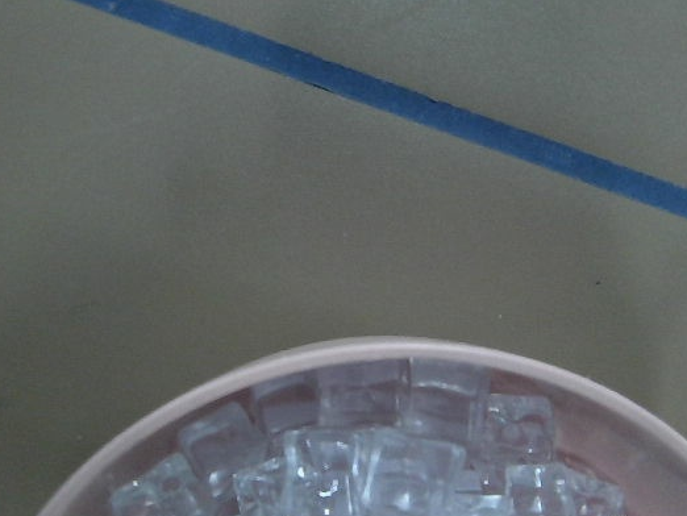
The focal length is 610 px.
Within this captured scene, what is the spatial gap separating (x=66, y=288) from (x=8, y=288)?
2.2cm

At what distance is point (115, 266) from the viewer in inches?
8.83

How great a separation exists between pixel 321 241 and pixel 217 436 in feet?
0.259

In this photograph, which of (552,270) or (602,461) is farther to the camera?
(552,270)

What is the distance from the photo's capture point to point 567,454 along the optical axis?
18.5 cm

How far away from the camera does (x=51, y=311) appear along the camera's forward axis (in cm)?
22.5

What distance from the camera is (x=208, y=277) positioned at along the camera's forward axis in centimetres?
22.6

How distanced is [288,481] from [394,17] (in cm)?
15.9

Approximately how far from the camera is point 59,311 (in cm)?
22.5

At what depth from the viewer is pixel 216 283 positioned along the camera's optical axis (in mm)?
226

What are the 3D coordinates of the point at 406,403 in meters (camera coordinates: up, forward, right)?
(-0.041, 0.172, 0.018)

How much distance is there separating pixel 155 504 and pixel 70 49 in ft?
0.520

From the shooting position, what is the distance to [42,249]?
0.223m

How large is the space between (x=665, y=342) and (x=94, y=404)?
220mm

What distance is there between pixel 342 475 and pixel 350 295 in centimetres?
7.5

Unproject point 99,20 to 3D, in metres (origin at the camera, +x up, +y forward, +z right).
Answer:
(0.084, 0.214, -0.086)

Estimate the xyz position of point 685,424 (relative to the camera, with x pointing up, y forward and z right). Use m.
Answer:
(-0.065, 0.240, 0.133)

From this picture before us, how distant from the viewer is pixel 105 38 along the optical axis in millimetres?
215

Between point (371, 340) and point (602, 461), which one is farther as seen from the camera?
point (371, 340)

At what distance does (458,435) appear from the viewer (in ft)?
0.574

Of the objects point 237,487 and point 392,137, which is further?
point 392,137
